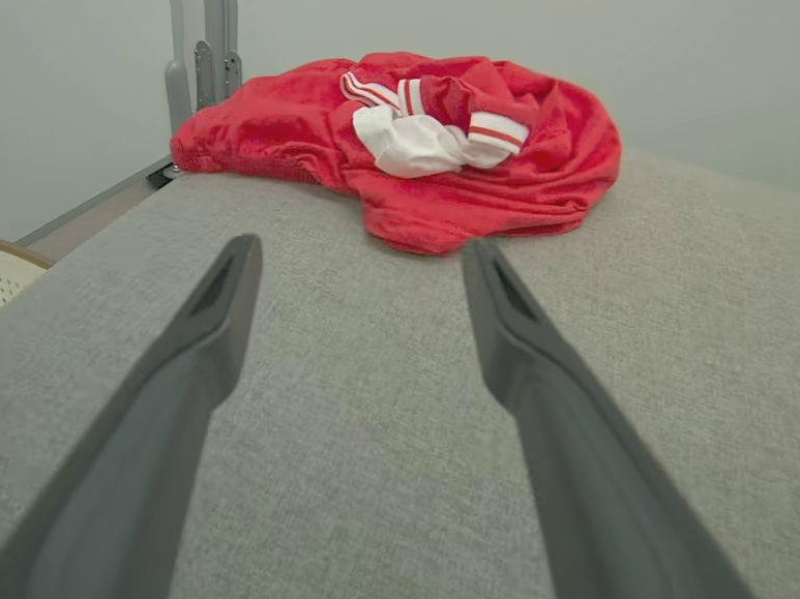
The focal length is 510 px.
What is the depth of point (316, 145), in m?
0.33
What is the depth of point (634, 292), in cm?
28.3
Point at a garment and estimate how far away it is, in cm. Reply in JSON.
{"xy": [558, 151], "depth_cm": 32.1}
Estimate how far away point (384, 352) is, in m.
0.24
